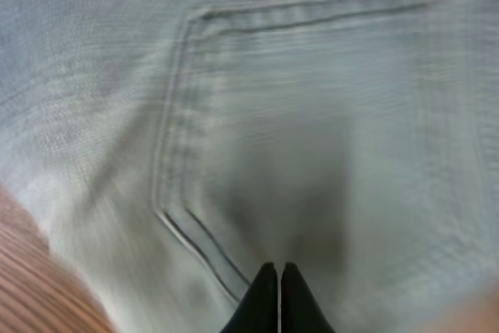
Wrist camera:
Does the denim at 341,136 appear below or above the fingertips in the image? In the image, the denim at 341,136 is above the fingertips.
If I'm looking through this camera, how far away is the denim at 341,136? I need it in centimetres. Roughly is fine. Depth: 21 cm.
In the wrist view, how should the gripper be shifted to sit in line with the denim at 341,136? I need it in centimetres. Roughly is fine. Just 4 cm to the right and 0 cm up.
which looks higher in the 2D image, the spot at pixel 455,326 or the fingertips In the 2D image, the fingertips appear higher than the spot at pixel 455,326.
